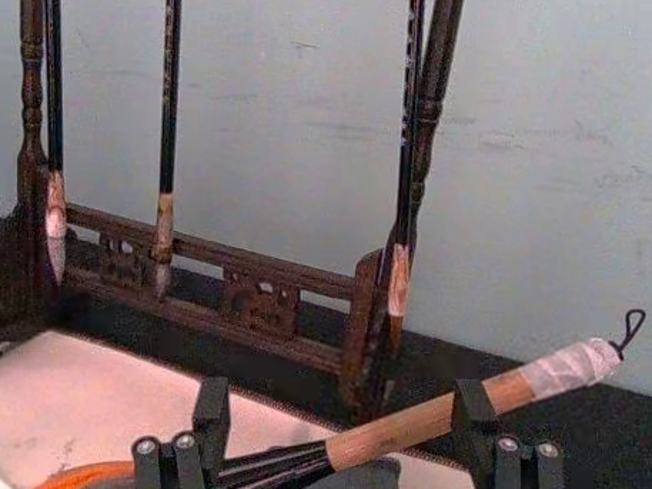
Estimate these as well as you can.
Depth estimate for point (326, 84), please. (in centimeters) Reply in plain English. 44.6 centimeters.
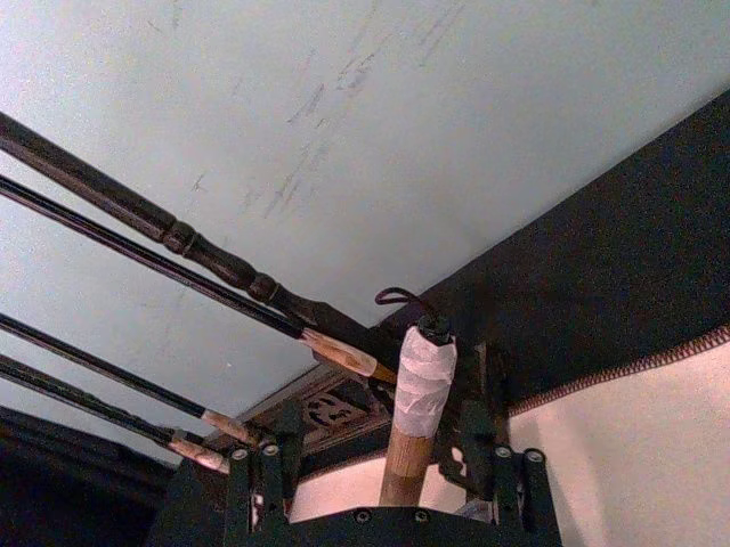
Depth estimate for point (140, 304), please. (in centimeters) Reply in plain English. 53.5 centimeters.
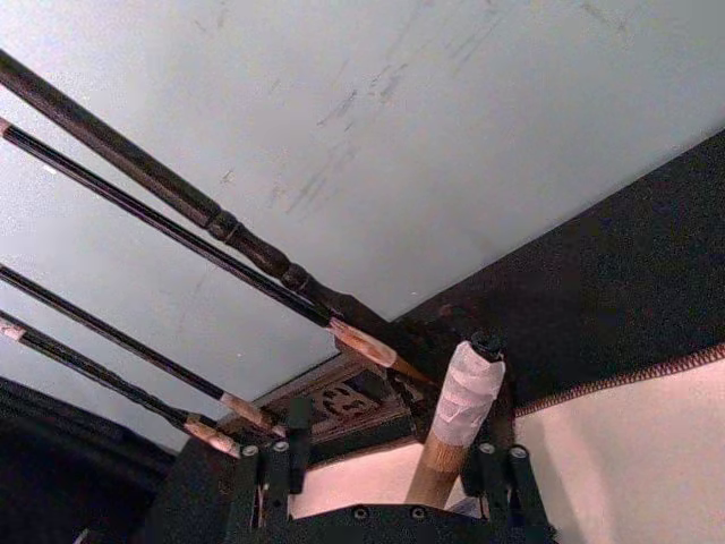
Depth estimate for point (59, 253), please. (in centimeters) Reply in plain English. 53.9 centimeters.
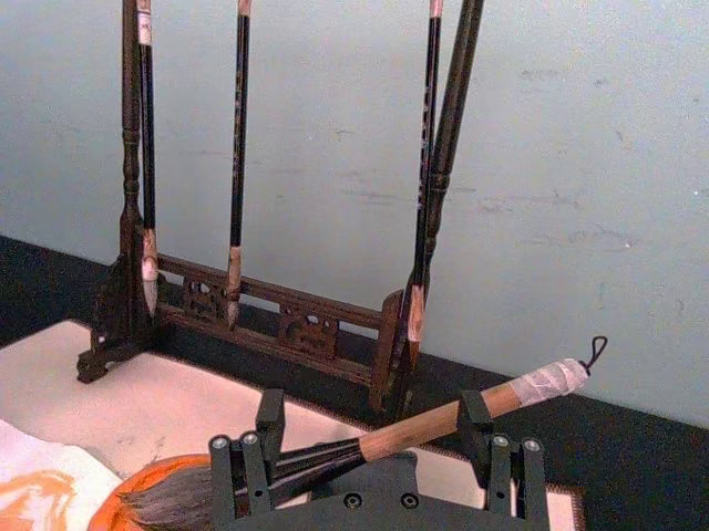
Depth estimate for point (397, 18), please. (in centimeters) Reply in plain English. 40.0 centimeters.
